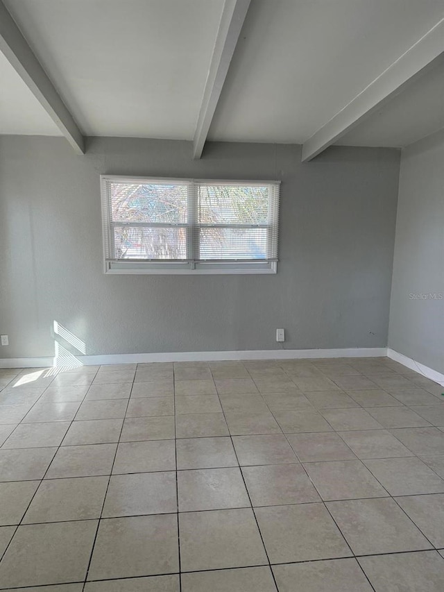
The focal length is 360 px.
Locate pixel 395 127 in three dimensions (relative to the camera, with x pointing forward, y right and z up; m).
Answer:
(3.21, 1.56, 1.52)

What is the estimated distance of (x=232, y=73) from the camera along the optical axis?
2.27 m

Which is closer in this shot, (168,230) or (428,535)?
(428,535)

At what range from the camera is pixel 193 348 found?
3938 millimetres

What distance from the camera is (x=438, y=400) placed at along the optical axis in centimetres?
299

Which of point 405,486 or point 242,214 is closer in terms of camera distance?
point 405,486

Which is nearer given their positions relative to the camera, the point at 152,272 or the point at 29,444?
the point at 29,444

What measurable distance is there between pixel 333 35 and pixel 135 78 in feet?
4.12

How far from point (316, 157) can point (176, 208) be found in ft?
5.24

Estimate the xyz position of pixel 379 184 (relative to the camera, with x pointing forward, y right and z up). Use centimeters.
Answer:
(392, 174, 123)

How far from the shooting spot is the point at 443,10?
170 centimetres

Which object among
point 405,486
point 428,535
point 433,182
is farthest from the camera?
point 433,182

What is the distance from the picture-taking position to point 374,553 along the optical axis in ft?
4.95

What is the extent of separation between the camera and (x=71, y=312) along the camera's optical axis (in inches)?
146

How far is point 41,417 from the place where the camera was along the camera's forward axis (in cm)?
266

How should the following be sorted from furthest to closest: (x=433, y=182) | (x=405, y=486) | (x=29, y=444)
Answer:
(x=433, y=182) → (x=29, y=444) → (x=405, y=486)

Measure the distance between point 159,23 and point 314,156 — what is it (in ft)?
7.16

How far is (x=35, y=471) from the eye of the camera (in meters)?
2.02

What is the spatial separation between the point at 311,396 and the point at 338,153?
2558mm

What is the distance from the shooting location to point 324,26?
5.97 ft

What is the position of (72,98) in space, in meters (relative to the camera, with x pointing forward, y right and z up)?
(2.68, -1.12, 1.48)

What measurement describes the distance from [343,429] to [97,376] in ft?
7.50

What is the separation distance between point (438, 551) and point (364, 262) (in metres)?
2.98
